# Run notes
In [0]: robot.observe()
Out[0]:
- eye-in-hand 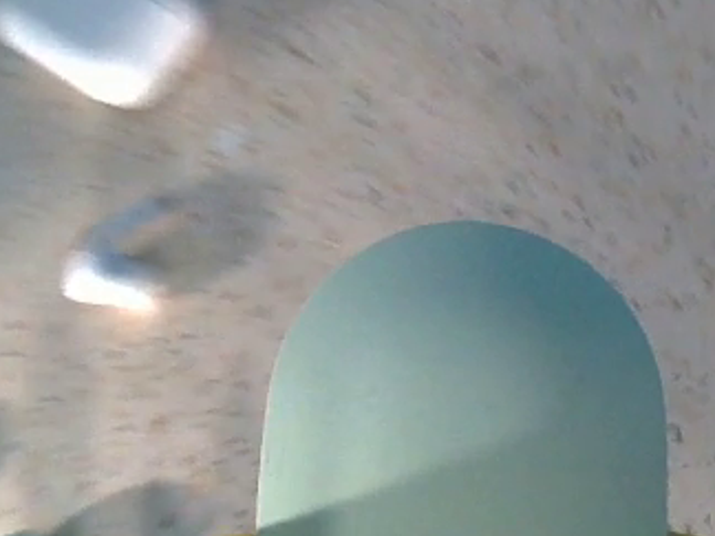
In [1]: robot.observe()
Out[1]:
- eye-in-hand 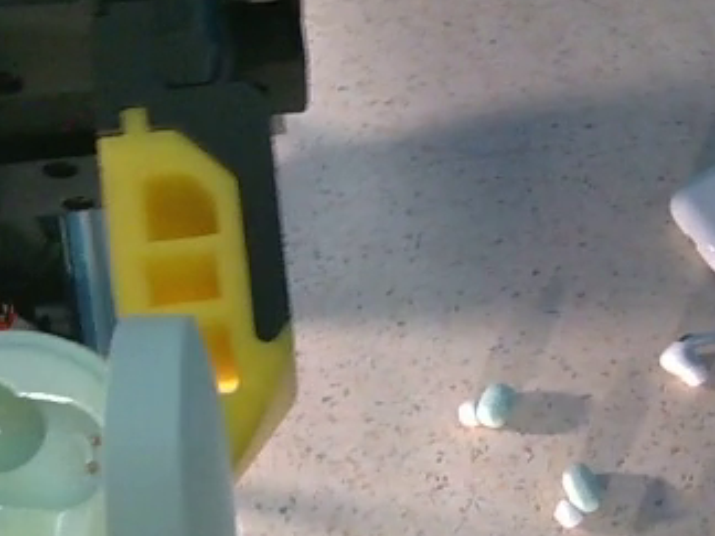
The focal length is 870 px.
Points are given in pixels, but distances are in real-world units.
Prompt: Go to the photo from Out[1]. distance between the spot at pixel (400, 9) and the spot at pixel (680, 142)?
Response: 8.3 inches

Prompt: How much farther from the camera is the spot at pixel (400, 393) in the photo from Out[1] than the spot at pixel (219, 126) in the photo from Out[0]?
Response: 7.1 inches

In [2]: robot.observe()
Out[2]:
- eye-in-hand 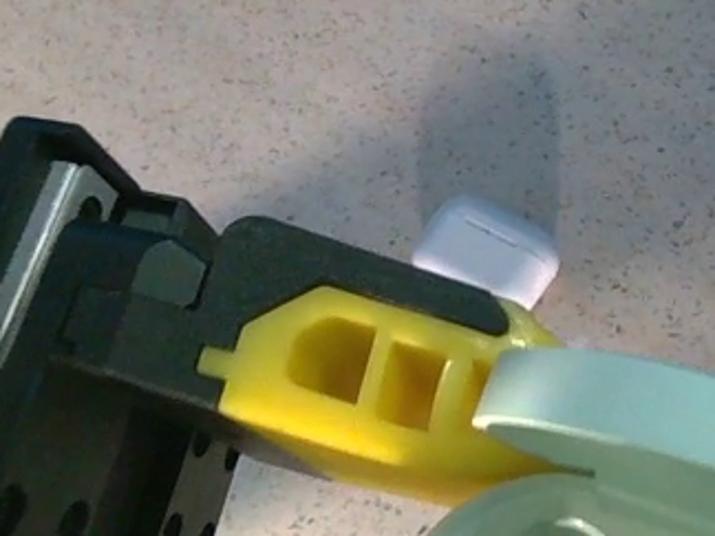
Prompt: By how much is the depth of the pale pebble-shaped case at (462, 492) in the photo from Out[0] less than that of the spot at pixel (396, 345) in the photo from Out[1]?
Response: 14.3 inches

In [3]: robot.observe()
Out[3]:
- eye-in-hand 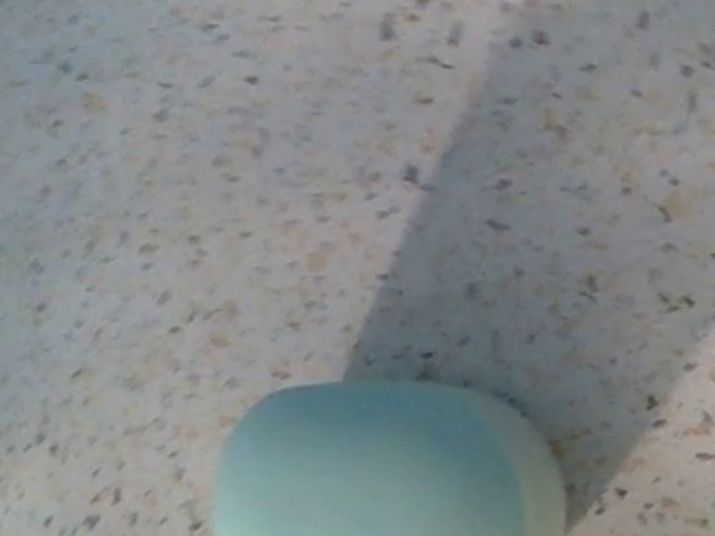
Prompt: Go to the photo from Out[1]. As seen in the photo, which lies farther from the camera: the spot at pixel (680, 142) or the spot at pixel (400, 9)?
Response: the spot at pixel (400, 9)

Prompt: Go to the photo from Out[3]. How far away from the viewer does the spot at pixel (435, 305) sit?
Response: 6.3 inches

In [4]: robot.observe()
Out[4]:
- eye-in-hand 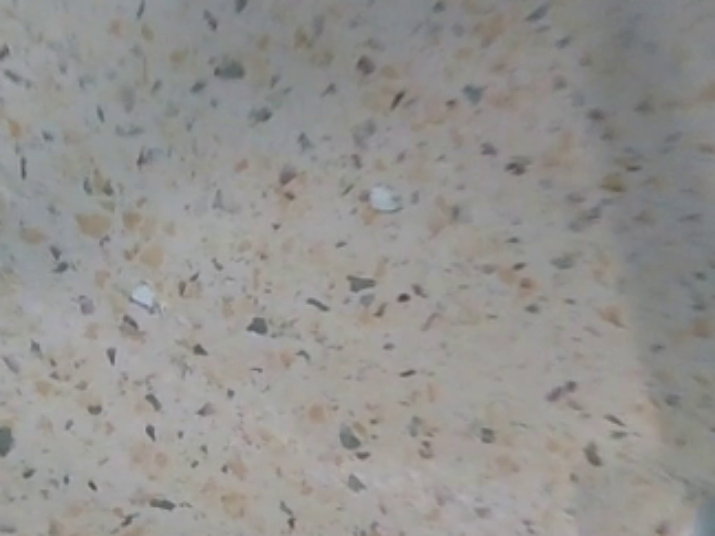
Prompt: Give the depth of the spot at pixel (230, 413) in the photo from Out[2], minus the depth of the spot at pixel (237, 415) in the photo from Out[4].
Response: -1.4 inches

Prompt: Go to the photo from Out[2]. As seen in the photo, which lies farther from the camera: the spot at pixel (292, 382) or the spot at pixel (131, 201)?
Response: the spot at pixel (131, 201)

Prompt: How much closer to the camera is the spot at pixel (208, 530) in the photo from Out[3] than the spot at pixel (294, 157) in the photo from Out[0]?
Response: 2.3 inches

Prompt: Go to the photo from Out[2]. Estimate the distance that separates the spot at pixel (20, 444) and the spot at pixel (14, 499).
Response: 0.3 inches

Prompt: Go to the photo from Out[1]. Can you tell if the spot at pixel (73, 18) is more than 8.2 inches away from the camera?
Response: no

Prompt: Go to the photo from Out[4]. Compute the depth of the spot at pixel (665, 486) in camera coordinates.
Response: 5.2 inches

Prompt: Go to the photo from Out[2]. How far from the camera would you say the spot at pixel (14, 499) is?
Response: 4.3 inches

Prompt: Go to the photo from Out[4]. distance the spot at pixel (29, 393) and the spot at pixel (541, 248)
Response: 3.4 inches

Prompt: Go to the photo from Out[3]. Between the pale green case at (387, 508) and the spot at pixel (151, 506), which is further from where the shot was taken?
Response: the spot at pixel (151, 506)

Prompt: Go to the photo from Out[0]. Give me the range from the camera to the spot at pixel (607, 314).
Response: 3.2 inches

